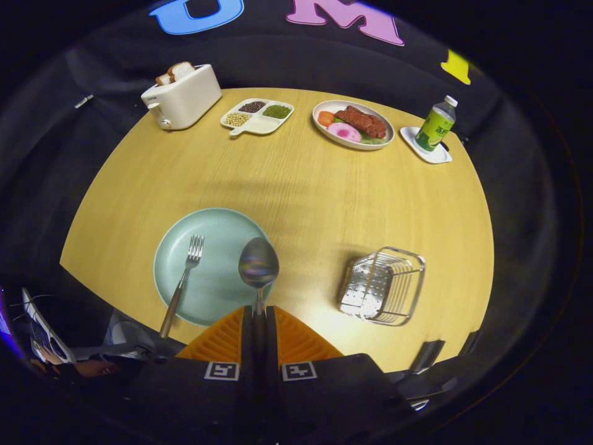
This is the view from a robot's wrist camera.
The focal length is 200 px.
the round wooden table at column 294, row 191 distance from lens	36.1 centimetres.
straight-line distance the round wooden table at column 294, row 191 to the fork at column 183, row 279	25.7 centimetres.
camera-to-pixel column 362, row 141 distance	40.7 centimetres.
